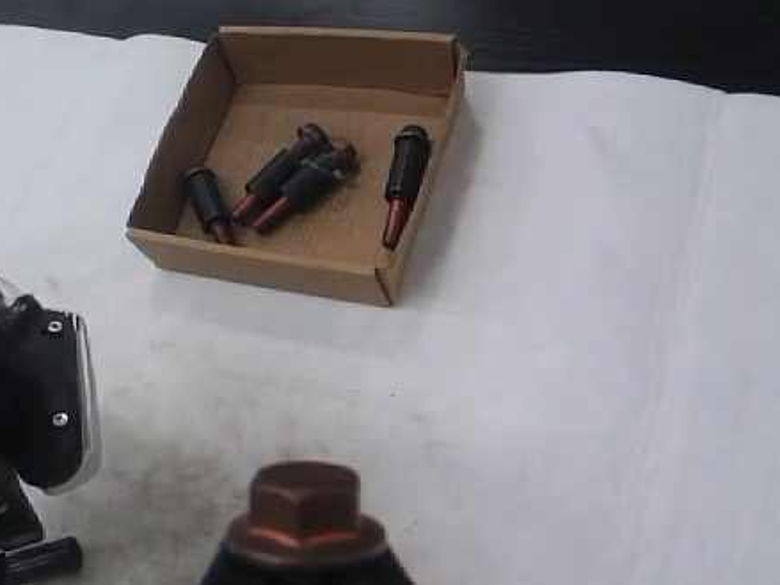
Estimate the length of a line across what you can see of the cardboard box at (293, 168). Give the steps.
Real size ≈ 15.9 cm
Edge pixels: (273, 287), (317, 27)
Size in pixels = √((317 − 273)² + (287 − 27)²) = 264 px
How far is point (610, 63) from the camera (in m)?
0.492
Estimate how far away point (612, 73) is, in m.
0.486
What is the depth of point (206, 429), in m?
0.465
